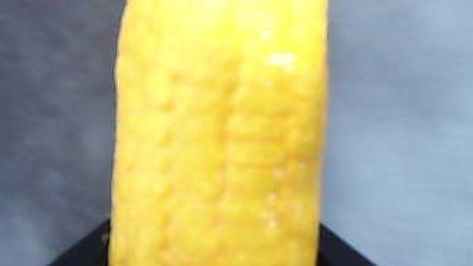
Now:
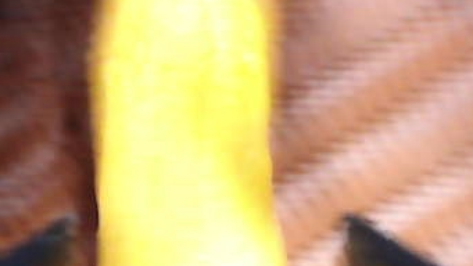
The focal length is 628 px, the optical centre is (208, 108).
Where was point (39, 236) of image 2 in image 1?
moved
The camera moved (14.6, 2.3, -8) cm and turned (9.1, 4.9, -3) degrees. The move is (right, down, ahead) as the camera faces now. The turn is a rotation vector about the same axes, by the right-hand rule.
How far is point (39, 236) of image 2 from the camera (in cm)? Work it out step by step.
Match in image 1: it moved, so can't triangulate
Depth ≈ 14.8 cm
